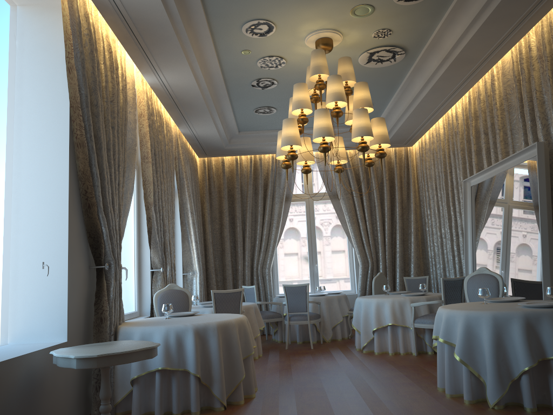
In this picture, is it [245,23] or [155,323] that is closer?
[155,323]

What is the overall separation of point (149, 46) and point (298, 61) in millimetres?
2230

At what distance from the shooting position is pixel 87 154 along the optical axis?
4.64 m

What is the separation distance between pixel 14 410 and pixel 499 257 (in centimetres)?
588

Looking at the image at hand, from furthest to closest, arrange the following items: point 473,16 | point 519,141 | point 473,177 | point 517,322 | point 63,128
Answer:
point 473,177
point 519,141
point 473,16
point 63,128
point 517,322

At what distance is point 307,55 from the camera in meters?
6.78

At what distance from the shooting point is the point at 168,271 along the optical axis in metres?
7.38

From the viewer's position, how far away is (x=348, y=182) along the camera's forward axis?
11.0 meters

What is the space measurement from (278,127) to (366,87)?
4.17 m

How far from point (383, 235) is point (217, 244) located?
3.77 metres

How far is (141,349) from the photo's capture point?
11.9ft

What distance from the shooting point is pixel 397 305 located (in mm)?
7233

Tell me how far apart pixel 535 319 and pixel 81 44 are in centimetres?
492

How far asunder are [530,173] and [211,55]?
14.3 ft

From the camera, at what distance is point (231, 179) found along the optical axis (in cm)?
1121

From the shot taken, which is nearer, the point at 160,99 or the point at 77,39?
the point at 77,39

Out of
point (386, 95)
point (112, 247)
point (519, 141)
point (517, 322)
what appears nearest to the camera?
point (517, 322)

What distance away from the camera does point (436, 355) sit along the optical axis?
6936 millimetres

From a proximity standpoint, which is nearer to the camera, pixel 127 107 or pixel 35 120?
pixel 35 120

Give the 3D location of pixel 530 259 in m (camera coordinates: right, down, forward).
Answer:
(3.04, 0.62, 5.73)

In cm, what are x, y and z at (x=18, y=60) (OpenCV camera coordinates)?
(-254, -144, 470)

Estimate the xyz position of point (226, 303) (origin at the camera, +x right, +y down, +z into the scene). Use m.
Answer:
(-0.70, 1.33, 6.66)

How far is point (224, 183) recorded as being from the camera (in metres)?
11.0
